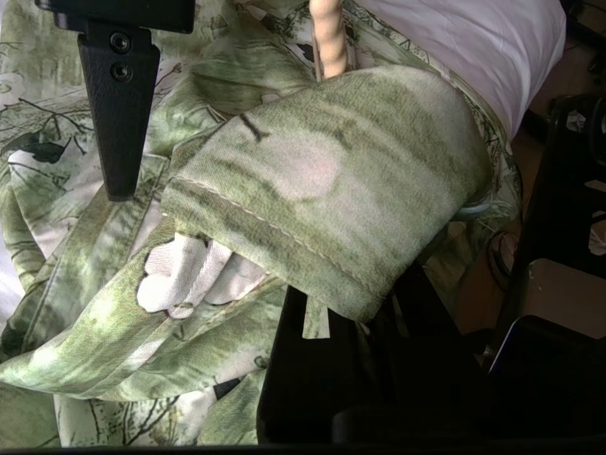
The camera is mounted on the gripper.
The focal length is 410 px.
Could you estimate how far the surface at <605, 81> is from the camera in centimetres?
The camera is 132.3 centimetres from the surface at <605, 81>.

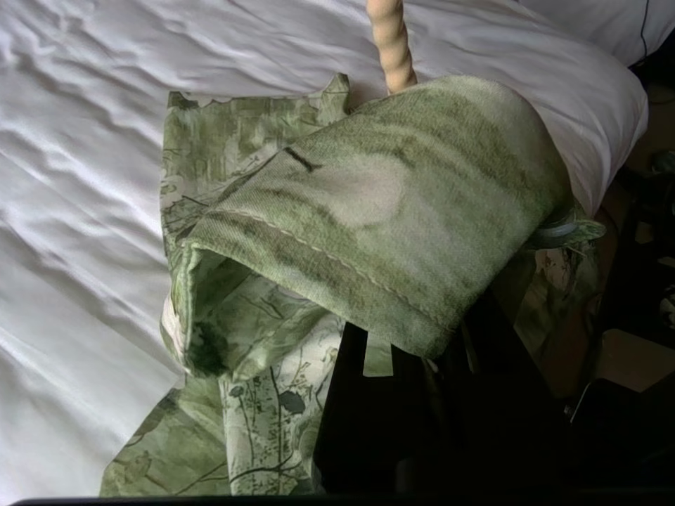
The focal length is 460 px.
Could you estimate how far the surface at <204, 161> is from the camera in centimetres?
The camera is 40.5 centimetres from the surface at <204, 161>.

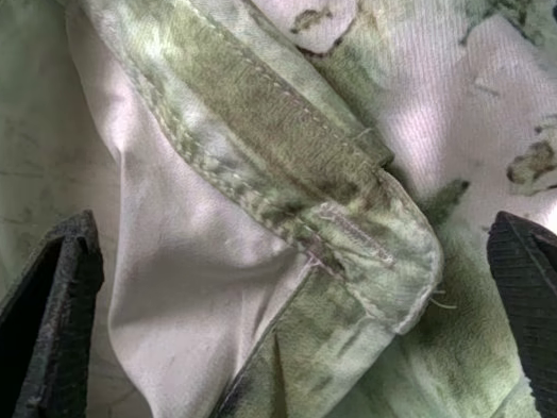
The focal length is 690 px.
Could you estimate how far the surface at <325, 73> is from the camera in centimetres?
The camera is 15.3 centimetres from the surface at <325, 73>.

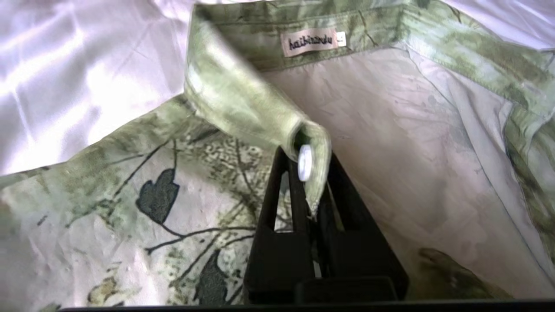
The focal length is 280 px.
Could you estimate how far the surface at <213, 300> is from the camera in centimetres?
The camera is 11.7 centimetres from the surface at <213, 300>.

